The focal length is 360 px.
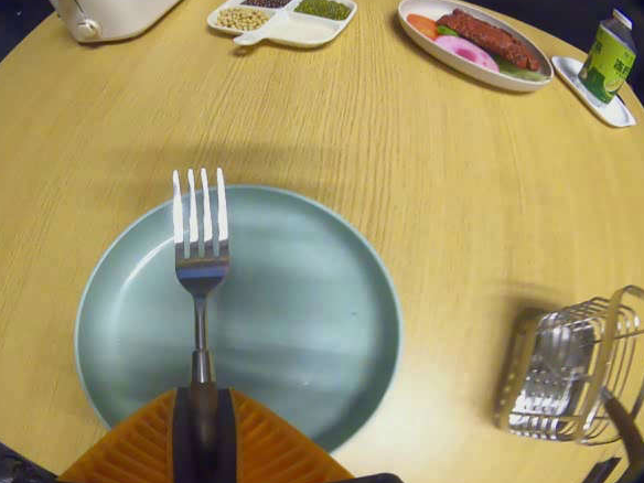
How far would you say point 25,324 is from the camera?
20.1 cm

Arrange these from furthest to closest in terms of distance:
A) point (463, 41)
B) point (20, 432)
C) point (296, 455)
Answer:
point (463, 41) → point (20, 432) → point (296, 455)

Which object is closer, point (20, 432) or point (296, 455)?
point (296, 455)

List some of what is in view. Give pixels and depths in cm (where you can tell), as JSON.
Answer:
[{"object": "fork", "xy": [200, 233]}, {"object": "wire cutlery holder", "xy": [580, 362]}, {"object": "round wooden table", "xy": [24, 175], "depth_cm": 25.8}, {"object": "pale blue-green plate", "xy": [315, 318], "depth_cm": 22.2}, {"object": "small tray", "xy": [618, 113]}]

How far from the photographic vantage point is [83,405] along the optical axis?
0.602ft

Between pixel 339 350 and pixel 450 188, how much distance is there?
0.164 metres

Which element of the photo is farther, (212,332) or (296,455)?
(212,332)

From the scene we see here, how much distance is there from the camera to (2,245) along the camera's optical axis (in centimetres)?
22.6

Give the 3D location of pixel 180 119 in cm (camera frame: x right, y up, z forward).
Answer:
(-12.0, 12.8, 29.0)

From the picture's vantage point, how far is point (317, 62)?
0.331 m

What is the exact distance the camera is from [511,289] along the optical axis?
9.54 inches

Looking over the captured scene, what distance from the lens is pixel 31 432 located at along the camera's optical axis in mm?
167

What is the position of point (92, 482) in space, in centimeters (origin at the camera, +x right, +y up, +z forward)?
(-5.2, -7.2, 5.8)

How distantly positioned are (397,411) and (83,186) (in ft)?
1.031

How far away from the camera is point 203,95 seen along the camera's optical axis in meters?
0.304

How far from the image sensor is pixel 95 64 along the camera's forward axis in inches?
13.06

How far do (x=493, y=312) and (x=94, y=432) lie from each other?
0.294 m

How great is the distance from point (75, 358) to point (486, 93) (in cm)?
45.2
